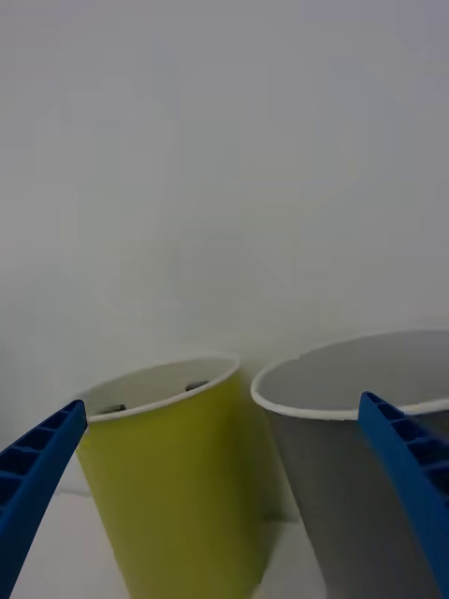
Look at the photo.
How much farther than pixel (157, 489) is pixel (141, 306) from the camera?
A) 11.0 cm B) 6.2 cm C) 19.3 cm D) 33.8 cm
C
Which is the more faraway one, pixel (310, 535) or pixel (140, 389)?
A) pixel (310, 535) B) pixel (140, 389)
B
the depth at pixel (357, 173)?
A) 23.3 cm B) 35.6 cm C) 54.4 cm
B
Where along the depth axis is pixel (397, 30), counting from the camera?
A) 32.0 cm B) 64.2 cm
A
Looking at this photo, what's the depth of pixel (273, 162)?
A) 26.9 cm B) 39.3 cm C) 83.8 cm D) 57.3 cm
B
